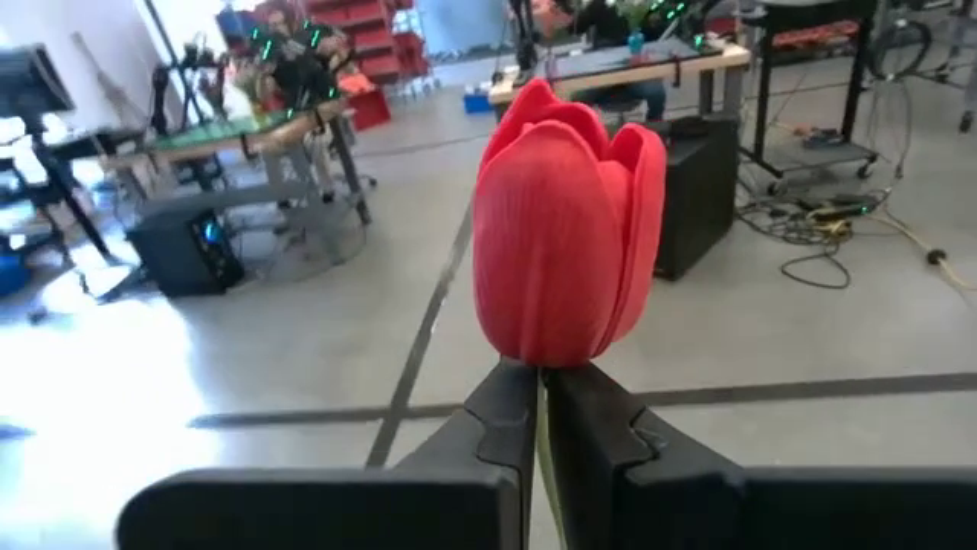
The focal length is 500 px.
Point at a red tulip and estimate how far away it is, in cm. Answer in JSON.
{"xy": [571, 184], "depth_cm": 7.9}
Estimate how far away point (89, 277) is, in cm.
357.8
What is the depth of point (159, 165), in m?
2.983
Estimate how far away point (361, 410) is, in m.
1.963
